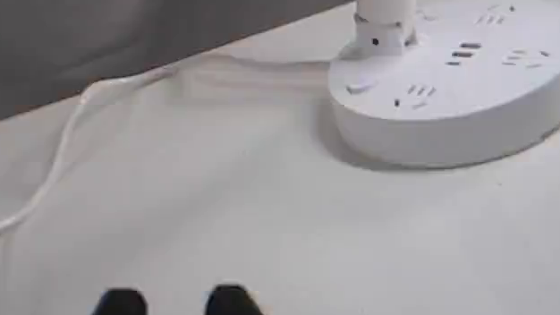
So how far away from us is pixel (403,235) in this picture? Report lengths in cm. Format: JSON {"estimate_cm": 41.9}
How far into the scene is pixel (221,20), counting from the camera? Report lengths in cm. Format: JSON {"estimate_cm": 126.3}
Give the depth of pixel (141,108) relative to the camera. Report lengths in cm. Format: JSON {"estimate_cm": 61.7}
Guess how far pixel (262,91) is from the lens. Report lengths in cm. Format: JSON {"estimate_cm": 58.6}
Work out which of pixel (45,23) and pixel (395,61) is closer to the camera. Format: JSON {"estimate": "pixel (395,61)"}
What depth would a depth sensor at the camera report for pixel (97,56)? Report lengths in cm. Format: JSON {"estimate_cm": 129.4}
